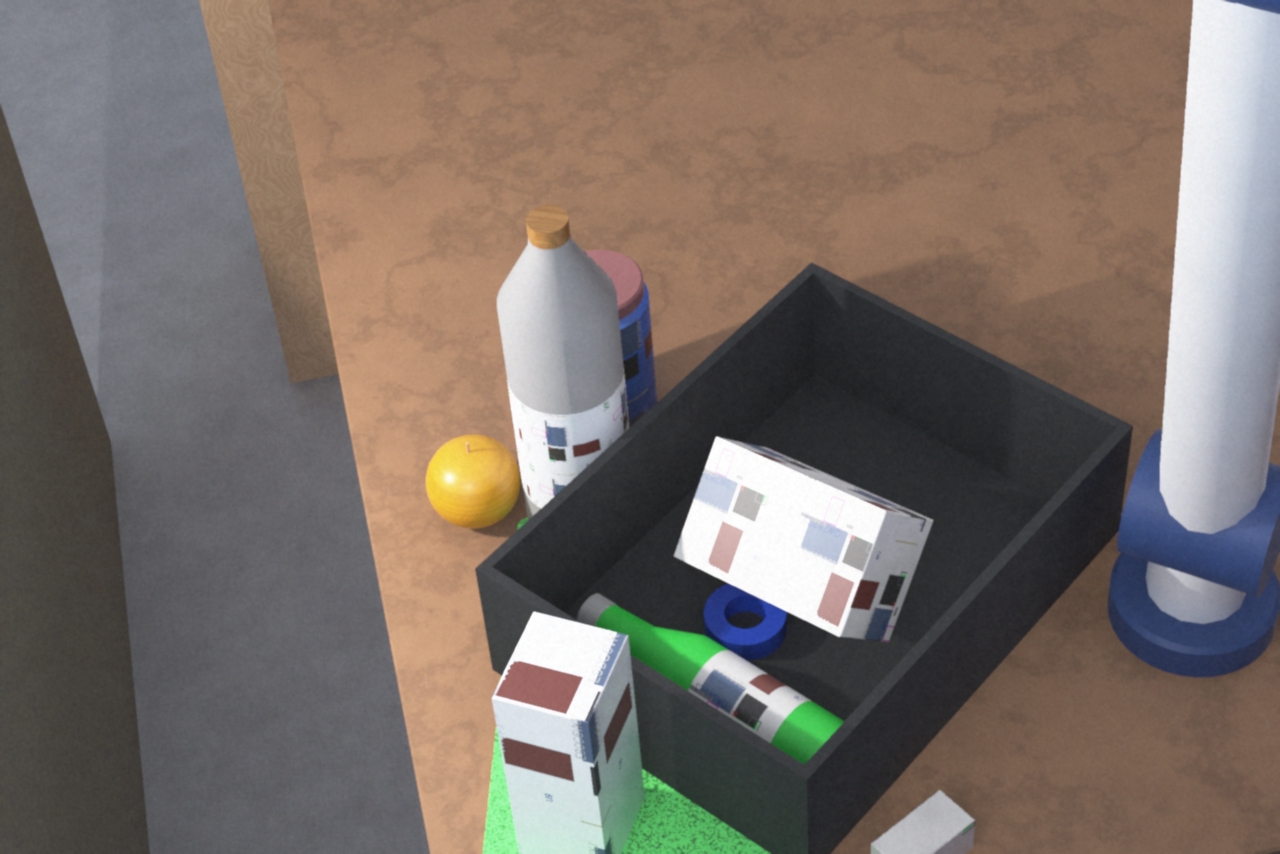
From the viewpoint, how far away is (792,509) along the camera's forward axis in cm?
174.7

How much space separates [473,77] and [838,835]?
0.930 m

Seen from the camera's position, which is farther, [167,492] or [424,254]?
[167,492]

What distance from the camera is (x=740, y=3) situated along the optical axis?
2360mm

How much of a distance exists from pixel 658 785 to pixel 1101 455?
406 millimetres

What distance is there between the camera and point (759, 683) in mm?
1715

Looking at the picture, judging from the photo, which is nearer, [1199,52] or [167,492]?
[1199,52]

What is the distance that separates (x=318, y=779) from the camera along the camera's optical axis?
8.954 ft

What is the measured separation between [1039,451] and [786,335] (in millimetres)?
224

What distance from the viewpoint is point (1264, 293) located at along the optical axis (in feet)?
4.762

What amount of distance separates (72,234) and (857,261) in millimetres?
1638

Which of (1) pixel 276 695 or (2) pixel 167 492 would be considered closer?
(1) pixel 276 695

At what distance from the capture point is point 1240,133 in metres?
1.330

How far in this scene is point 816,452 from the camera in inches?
76.51

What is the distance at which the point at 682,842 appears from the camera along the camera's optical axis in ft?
5.580

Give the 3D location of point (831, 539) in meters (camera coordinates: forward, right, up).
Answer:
(1.723, 0.138, -0.081)

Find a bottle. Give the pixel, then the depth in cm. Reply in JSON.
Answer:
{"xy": [560, 357], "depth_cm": 173.5}

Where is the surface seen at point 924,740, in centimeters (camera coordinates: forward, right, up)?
(173.5, 20.6, -22.7)
